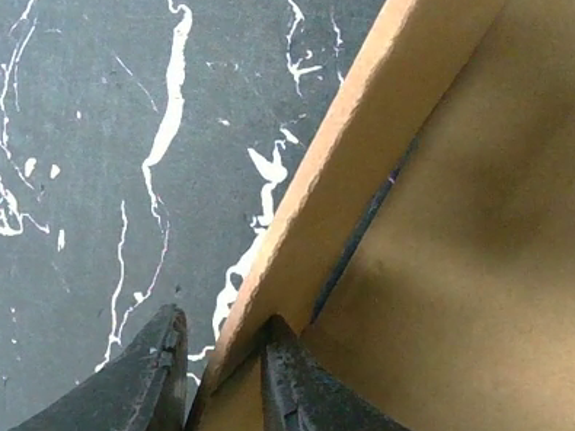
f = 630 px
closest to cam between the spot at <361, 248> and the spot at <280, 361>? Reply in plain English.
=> The closer one is the spot at <280, 361>.
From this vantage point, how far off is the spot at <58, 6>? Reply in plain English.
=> The spot at <58, 6> sits about 8.1 inches away.
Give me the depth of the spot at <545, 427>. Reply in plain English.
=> About 6.2 inches from the camera.
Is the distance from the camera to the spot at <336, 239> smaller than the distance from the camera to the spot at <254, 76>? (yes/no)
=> yes
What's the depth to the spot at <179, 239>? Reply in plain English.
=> 7.8 inches from the camera.
